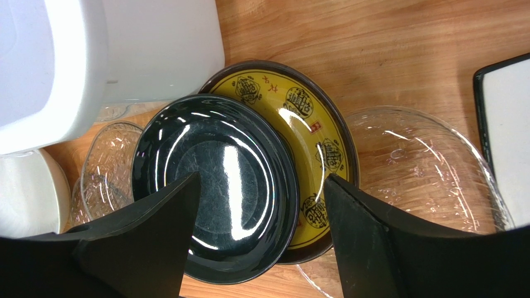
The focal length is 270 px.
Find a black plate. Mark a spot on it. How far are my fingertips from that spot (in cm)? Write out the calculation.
Where the fingertips would meet: pixel (260, 178), depth ≈ 14.9 cm
Black plate: pixel (207, 135), depth ≈ 19.5 cm
Forward = object depth - fingertip depth = 19.5 - 14.9 = 4.6 cm
Right of the fingertips ≈ -3.9 cm
Down from the fingertips ≈ -2.6 cm
Total distance = √(forward² + right² + down²) = √(4.6² + (-3.9)² + (-2.6)²) = 6.6 cm
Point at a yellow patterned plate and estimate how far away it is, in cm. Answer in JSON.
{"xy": [262, 83], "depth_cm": 18.3}
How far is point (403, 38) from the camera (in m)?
0.173
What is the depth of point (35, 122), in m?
0.120
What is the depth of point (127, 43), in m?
0.122
